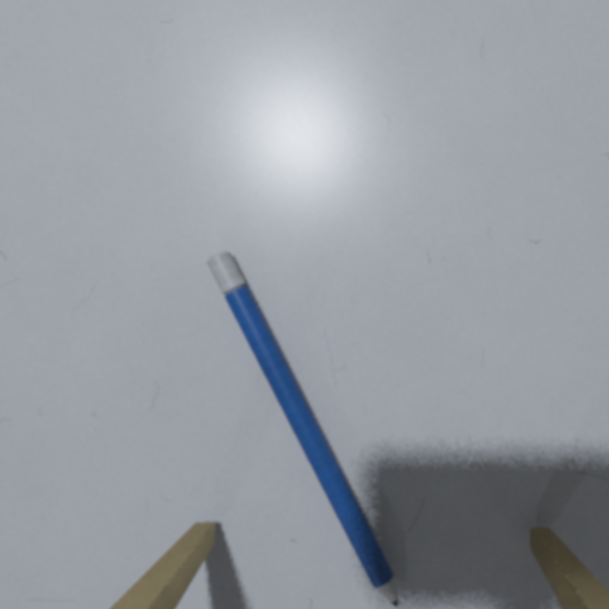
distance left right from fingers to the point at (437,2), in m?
right by 0.019 metres

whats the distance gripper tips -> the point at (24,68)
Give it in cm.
17.1 centimetres

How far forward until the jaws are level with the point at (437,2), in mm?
6 millimetres

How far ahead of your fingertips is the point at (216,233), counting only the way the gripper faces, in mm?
5 millimetres

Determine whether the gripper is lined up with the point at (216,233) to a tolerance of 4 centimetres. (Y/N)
N

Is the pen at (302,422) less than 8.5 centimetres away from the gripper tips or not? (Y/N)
Y

